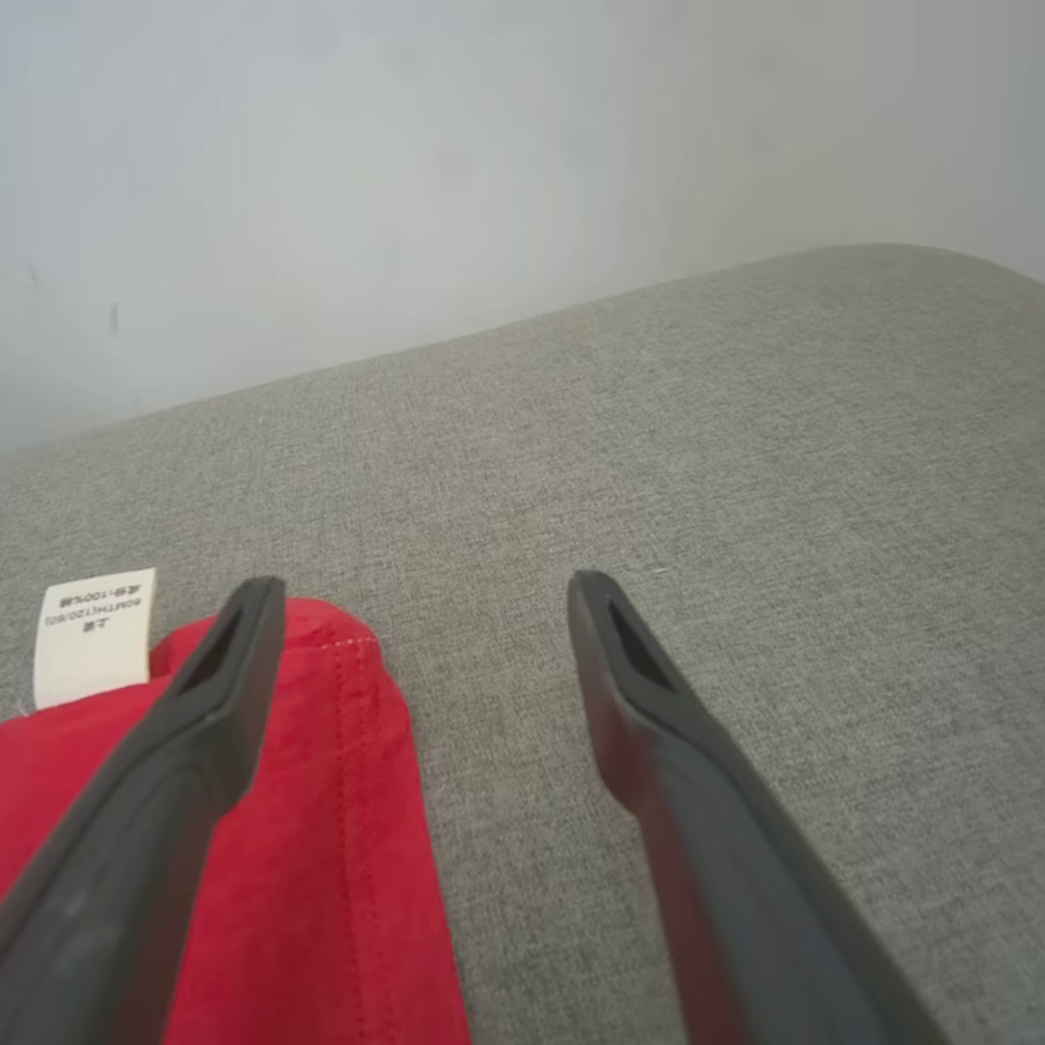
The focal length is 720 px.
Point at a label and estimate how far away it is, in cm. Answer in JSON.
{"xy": [96, 634], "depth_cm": 14.9}
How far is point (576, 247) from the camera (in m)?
0.448
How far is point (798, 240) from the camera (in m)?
0.469
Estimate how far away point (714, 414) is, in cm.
22.9
